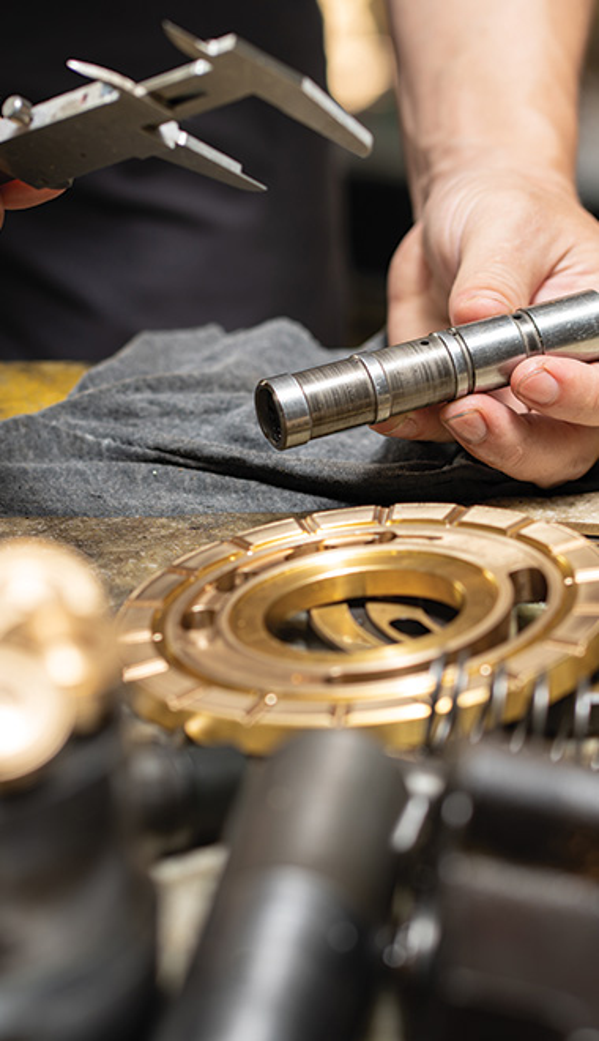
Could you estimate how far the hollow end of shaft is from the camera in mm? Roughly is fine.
461 mm.
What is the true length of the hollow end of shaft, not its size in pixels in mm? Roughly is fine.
22 mm.
